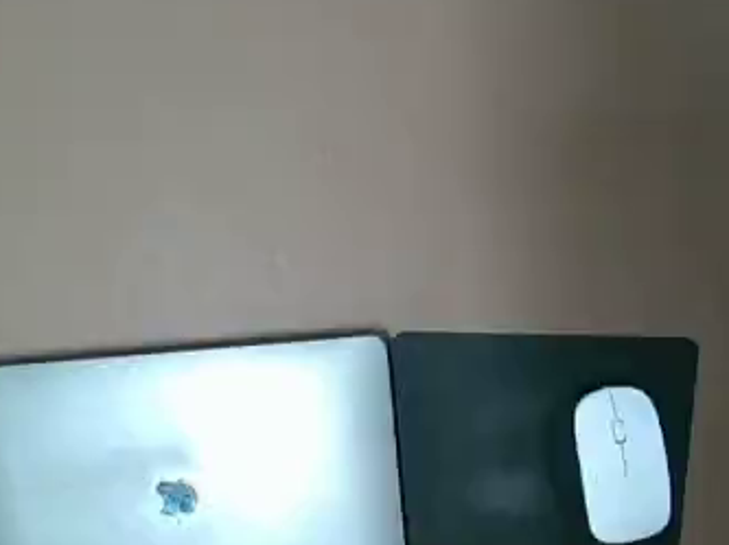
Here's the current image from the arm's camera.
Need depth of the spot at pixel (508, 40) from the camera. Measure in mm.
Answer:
I'd estimate 544 millimetres.
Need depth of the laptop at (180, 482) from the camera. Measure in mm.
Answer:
I'd estimate 587 millimetres.
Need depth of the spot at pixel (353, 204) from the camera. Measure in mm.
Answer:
I'd estimate 563 millimetres.
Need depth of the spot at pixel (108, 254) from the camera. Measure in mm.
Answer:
I'd estimate 575 millimetres.
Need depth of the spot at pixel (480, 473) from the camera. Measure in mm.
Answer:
I'd estimate 585 millimetres.
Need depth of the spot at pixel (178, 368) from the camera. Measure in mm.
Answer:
I'd estimate 575 millimetres.
